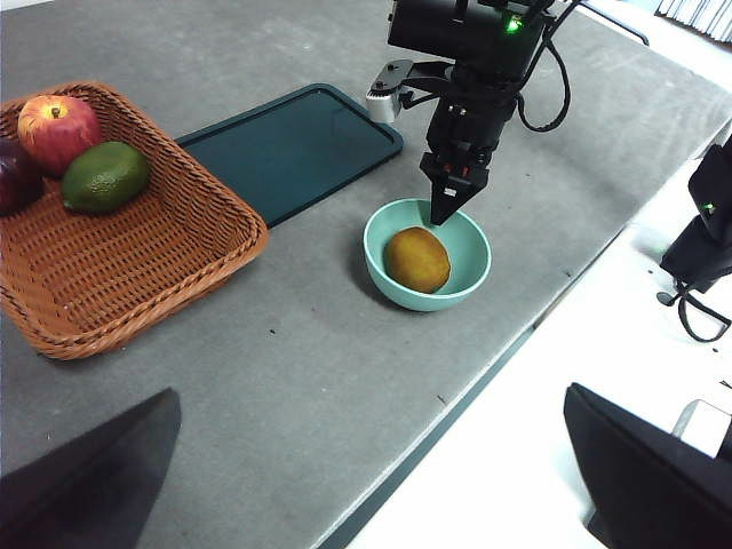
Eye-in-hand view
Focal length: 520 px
(1) What depth does the camera see the green fruit at (x=104, y=177) at? Tell me briefly.
Solution: Somewhere near 46.4cm.
(2) I need to know which of the point at (x=646, y=239) and the point at (x=389, y=334) is farther from the camera. Tell me briefly.
Solution: The point at (x=646, y=239) is further away.
(3) Of the two, the red apple at (x=52, y=127) and the point at (x=154, y=462), which one is farther back? Tell me briefly.
Solution: The red apple at (x=52, y=127) is the farther one.
(4) Where in the image do you see a dark flat tray, and how far from the camera (in cm)?
Solution: (x=286, y=148), 61.6cm
(5) Determine the distance from the yellowish fruit at (x=416, y=257) to the point at (x=105, y=156). Tell me briefly.
Solution: I get 29.7cm.
